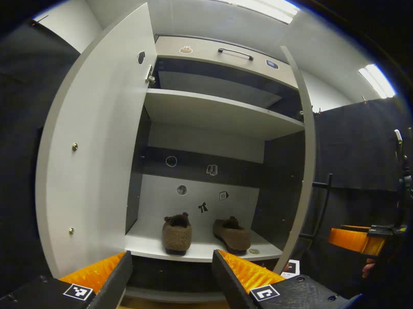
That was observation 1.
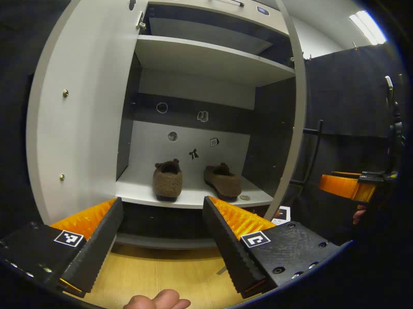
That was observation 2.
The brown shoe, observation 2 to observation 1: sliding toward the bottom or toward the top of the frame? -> Toward the bottom
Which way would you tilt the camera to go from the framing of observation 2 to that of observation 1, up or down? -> Up
